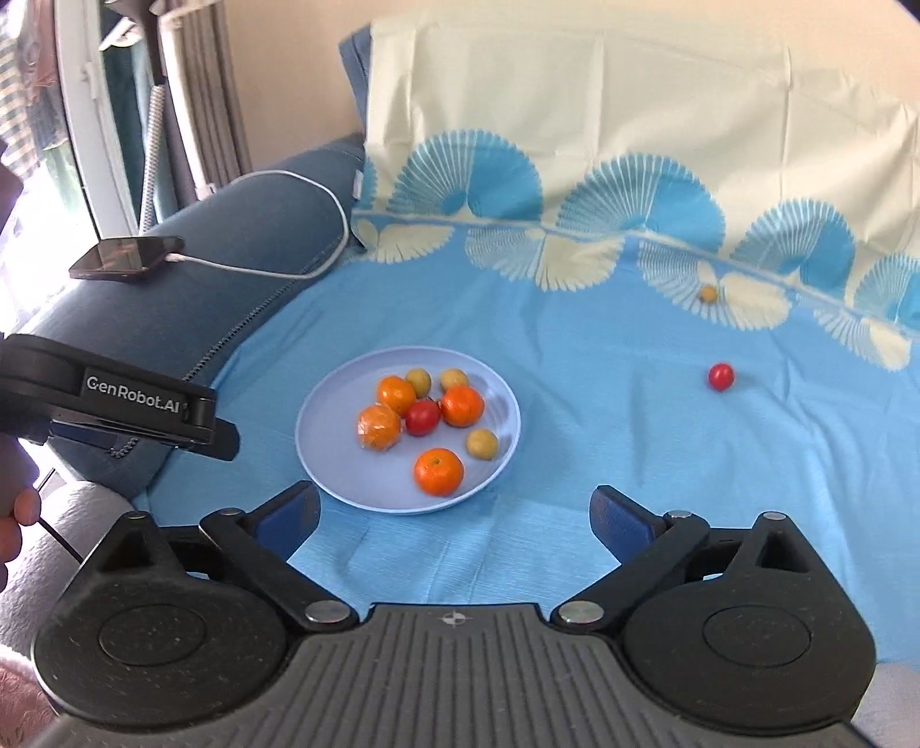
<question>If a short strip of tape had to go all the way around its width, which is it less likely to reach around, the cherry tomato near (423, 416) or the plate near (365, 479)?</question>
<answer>the plate</answer>
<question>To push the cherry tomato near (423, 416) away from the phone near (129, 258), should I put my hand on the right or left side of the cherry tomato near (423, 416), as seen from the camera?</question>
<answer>left</answer>
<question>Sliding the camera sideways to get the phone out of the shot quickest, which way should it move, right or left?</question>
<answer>right</answer>
